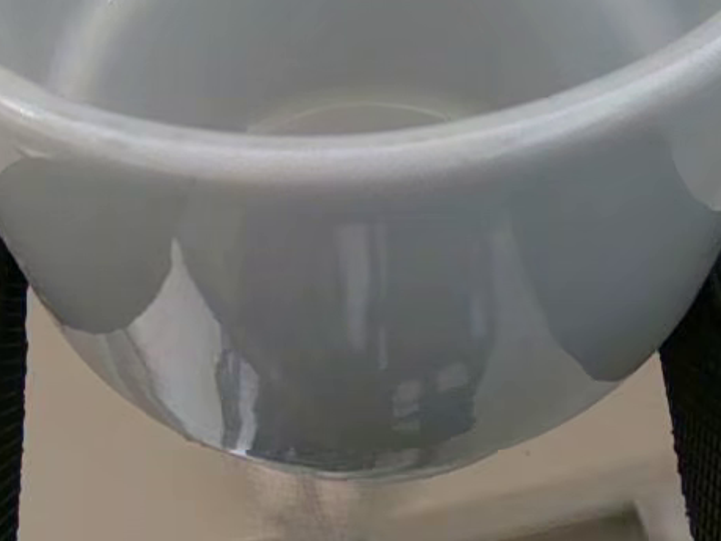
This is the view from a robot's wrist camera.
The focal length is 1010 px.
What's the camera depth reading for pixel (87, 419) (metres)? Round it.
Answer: 0.38 meters
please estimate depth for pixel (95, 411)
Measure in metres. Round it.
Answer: 0.38 meters
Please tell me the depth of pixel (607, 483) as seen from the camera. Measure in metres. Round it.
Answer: 0.36 meters
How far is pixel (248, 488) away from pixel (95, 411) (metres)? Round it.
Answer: 0.08 meters
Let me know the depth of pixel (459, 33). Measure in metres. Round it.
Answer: 0.13 meters
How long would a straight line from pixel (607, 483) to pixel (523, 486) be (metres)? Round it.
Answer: 0.03 meters
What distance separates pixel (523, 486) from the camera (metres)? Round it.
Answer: 0.35 meters
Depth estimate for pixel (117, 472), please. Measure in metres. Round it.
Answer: 0.37 meters
